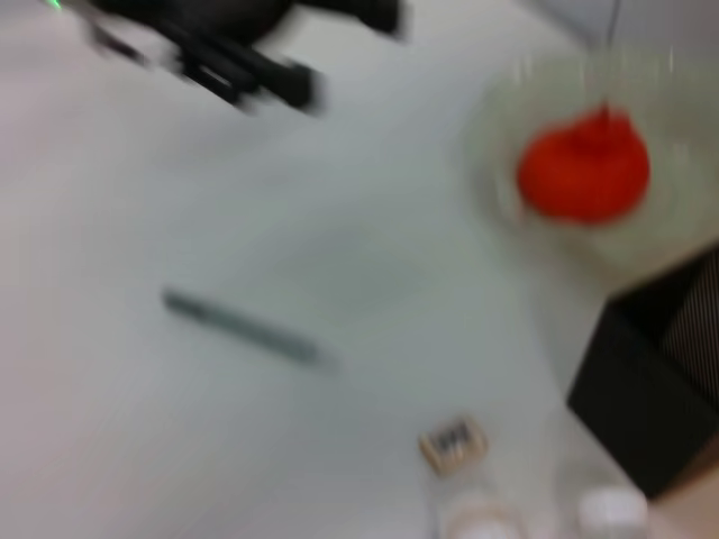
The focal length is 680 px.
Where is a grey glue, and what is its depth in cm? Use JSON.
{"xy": [242, 329], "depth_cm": 45.3}
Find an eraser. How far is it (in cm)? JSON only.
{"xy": [454, 444], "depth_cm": 38.1}
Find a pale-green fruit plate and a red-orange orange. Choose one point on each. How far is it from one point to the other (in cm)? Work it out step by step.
Pale-green fruit plate: at (680, 219), depth ≈ 48.6 cm
Red-orange orange: at (584, 168), depth ≈ 45.5 cm
Offset across the image ≈ 8.3 cm
Depth offset = 48.6 - 45.5 = 3.1 cm
Total distance = √(offset across the image² + depth offset²) = √(8.3² + 3.1²) = 8.9 cm
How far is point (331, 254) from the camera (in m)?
0.493
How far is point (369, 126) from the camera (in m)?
0.589
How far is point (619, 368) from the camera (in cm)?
32.7
